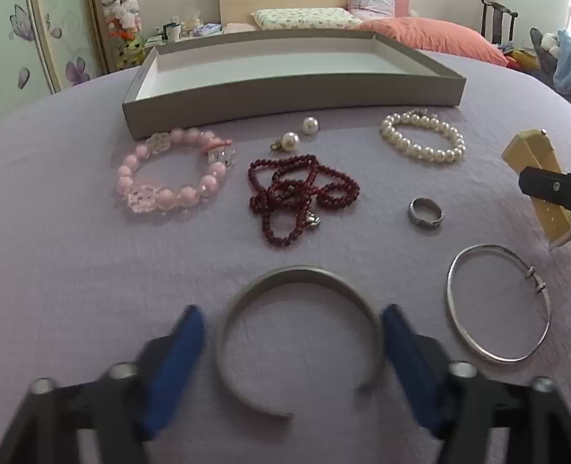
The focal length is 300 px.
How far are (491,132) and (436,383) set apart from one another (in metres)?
0.28

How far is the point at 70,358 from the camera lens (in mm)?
107

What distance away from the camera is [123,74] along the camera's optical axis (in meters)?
0.36

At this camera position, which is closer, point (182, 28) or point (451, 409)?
point (451, 409)

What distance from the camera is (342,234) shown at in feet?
0.51

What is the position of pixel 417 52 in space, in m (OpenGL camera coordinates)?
(0.166, 0.230, -0.310)

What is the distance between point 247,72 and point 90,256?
0.26m

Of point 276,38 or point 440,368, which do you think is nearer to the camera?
point 440,368

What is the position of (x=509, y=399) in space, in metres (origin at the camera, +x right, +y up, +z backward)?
(0.063, -0.048, -0.058)

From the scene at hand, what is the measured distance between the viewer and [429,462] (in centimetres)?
8.1

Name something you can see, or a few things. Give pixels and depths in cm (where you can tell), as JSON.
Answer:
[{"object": "pink bead bracelet", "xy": [172, 175]}, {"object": "pearl bracelet", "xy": [423, 138]}, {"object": "dark red bead necklace", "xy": [300, 195]}, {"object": "thin silver bangle", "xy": [497, 303]}, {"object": "ring", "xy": [426, 213]}, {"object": "empty grey tray", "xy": [290, 93], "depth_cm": 22.7}]

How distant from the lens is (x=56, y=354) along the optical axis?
0.11 m

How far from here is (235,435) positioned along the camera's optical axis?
0.09 meters

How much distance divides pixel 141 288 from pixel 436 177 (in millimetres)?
193

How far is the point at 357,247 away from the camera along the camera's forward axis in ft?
0.49

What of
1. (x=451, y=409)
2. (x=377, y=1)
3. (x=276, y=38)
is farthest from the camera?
(x=377, y=1)

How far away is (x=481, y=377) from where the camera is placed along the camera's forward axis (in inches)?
2.58

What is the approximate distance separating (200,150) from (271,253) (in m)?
0.10
